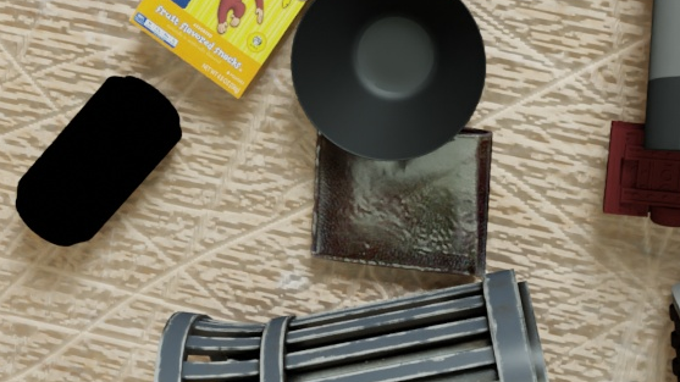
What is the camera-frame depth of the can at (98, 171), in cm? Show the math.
Edge pixels: (158, 90), (33, 233)
Physical size across the line of sight ≈ 12.8 cm
Size in the image = √((158 - 33)² + (233 - 90)²) = 190 px
Focal length ≈ 1120 px
Distance = focal length × physical size / size in the image = 1120 × 12.8 / 190 = 75.5 cm
